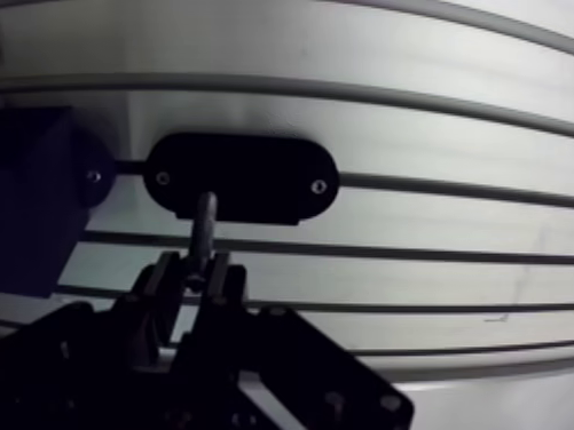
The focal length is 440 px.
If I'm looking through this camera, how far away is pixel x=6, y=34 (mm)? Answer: 184mm
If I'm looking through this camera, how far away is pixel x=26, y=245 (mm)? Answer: 174mm
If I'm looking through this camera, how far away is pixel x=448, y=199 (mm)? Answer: 251mm
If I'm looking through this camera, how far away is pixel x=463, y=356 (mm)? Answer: 339mm
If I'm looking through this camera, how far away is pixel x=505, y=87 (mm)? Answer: 211mm
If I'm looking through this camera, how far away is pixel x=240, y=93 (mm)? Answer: 214mm
